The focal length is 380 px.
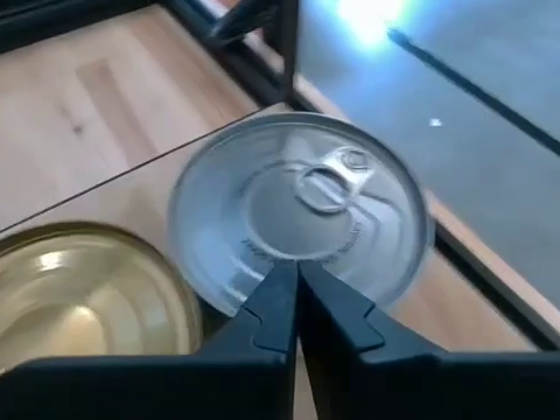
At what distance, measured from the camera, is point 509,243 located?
113.0 centimetres

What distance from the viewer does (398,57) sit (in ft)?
5.307

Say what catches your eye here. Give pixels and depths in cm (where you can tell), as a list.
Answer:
- gold-topped tin (47, 309): 13.5 cm
- silver ring-pull tin (300, 219)

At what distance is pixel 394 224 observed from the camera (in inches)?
5.21

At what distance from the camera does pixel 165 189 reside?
221 millimetres

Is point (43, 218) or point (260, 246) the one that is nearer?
point (260, 246)

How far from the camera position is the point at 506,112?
1448 mm

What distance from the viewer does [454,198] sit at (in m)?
1.218

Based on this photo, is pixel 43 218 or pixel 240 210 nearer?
pixel 240 210

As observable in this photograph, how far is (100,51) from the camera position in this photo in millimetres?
297

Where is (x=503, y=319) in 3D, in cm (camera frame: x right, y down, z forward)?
(10.4, 5.1, 18.1)

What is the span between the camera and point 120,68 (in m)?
0.286

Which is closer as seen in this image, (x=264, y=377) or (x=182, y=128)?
(x=264, y=377)

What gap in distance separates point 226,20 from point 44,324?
0.754ft

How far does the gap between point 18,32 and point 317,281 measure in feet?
1.111

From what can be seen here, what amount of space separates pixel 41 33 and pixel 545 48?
2008 mm

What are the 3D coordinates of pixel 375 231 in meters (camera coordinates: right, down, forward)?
(0.032, 0.007, 0.130)

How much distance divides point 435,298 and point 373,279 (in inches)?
3.28
